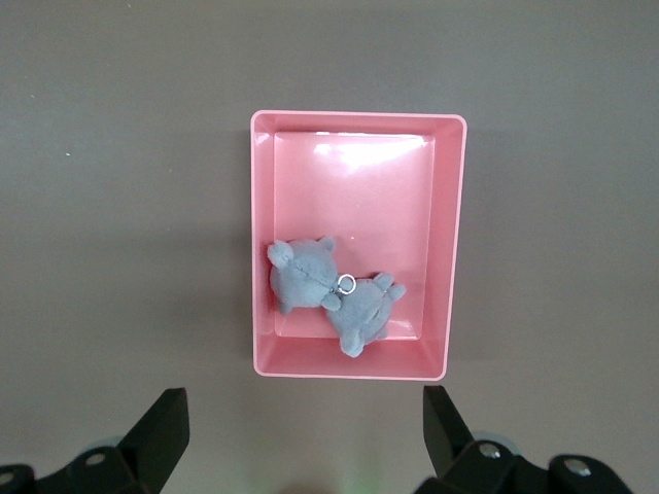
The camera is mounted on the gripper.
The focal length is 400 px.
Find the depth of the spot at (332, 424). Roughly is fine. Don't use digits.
Sixty-two centimetres
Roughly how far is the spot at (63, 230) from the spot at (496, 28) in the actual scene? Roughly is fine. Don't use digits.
Sixty-six centimetres
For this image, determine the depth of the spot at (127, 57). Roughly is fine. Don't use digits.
Fifty-two centimetres
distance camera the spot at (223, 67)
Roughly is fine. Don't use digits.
Fifty-three centimetres
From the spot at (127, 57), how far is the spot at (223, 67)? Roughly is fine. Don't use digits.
Thirteen centimetres
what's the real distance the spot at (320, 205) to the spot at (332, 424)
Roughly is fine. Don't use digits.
Thirty-four centimetres
